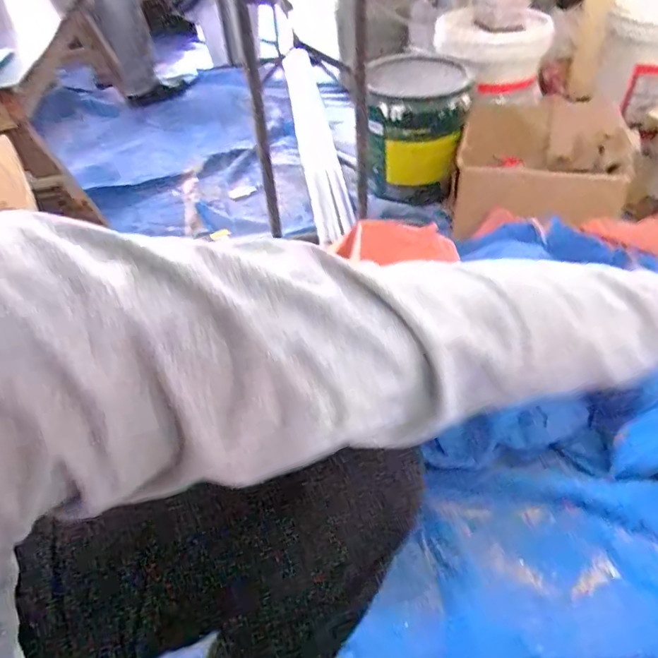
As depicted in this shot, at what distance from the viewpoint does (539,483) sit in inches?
31.23

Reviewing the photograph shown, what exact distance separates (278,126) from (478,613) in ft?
5.530

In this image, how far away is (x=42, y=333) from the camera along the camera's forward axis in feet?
0.521

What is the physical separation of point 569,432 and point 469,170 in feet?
2.089

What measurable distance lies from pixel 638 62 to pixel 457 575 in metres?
1.411

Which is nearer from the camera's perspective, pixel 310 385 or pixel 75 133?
pixel 310 385

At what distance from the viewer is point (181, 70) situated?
7.691 feet

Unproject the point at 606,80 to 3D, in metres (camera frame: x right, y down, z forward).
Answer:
(0.789, -0.704, 1.402)

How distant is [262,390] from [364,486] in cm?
26.5

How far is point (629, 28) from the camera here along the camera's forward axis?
1.297 metres

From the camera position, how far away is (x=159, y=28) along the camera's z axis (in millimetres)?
2404

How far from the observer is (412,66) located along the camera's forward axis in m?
1.357

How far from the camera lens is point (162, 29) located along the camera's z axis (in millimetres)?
2369

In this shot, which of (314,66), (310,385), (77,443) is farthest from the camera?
(314,66)

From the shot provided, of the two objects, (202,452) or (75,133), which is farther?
(75,133)

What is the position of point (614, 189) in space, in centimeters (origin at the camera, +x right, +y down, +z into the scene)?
(62.2, -30.4, 107.5)

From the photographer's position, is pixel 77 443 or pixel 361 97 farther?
pixel 361 97

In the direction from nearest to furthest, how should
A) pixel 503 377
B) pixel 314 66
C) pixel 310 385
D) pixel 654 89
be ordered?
pixel 310 385, pixel 503 377, pixel 654 89, pixel 314 66

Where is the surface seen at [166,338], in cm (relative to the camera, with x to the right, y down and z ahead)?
(-6.2, 0.4, 18.7)

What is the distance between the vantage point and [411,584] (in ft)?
2.269

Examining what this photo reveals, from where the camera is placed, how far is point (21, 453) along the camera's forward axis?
15.1 cm

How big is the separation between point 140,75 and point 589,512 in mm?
2398

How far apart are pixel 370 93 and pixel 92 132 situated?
4.542ft
